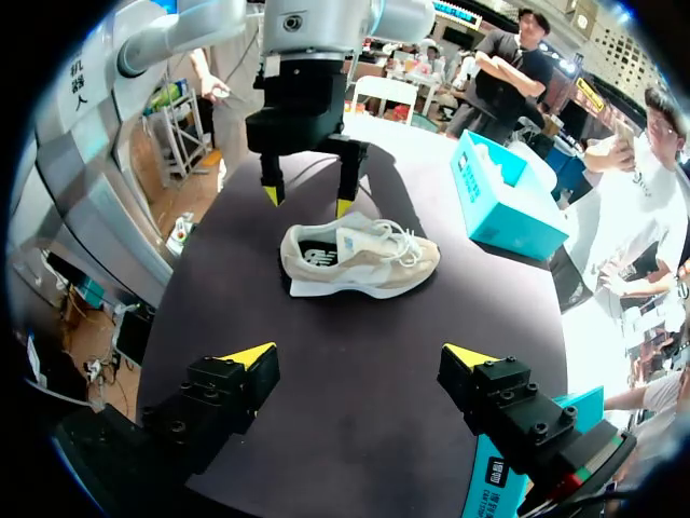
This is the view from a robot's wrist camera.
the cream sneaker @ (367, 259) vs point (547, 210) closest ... The cream sneaker @ (367, 259)
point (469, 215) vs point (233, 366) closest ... Point (233, 366)
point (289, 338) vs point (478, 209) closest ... Point (289, 338)
